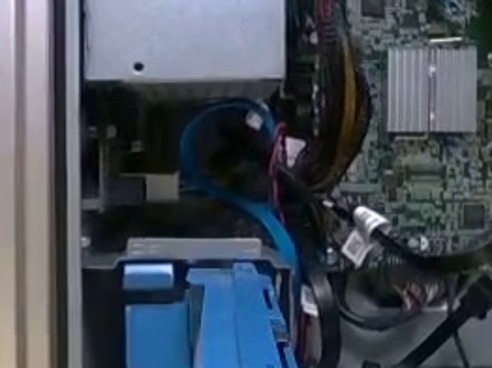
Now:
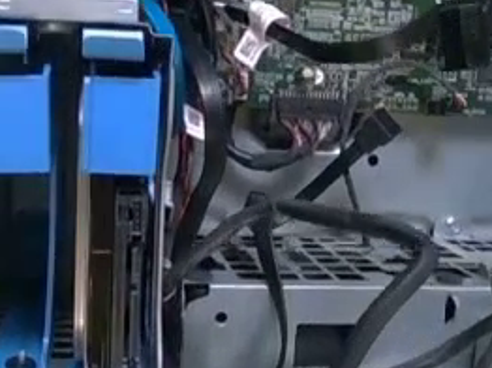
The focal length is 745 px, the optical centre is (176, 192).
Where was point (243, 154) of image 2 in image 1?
[356, 318]
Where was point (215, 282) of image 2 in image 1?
out of view
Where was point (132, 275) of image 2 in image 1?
out of view
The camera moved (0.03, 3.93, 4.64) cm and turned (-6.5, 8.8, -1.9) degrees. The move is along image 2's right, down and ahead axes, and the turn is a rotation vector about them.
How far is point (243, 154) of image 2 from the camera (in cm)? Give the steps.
In image 1: (356, 318)
Lens distortion: small
Without the rotation = (356, 318) rotated by (6.5, -8.8, 1.9) degrees = (234, 234)
Shift in y = 234 - 154 = 80 px
Pixels from centre = 234 - 192 = 42 px
Depth = (focal length * move down - pixels from centre * move ahead) / shift = (745 * 3.93 - 42 * 4.64) / 80 = (2927.85 - 194.88) / 80 = 2732.97 / 80 = 34.2 cm
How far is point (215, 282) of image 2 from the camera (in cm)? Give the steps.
In image 1: out of view, so can't triangulate
Depth ~ 27.6 cm
